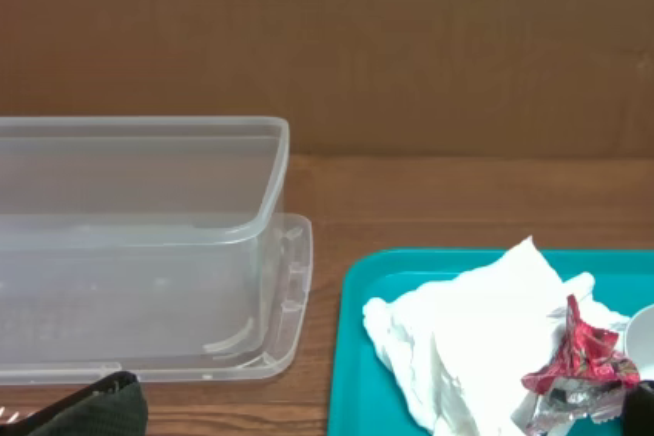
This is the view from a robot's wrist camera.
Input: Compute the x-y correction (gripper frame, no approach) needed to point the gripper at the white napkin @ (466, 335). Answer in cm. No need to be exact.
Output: It's 5 cm right and 13 cm down in the gripper's frame.
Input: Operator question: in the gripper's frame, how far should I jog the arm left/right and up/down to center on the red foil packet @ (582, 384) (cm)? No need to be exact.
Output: It's 9 cm right and 10 cm down.
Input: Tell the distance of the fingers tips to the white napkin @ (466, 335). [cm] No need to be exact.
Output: My estimate: 23 cm.
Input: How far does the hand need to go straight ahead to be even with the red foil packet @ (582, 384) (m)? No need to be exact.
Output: 0.10 m ahead.
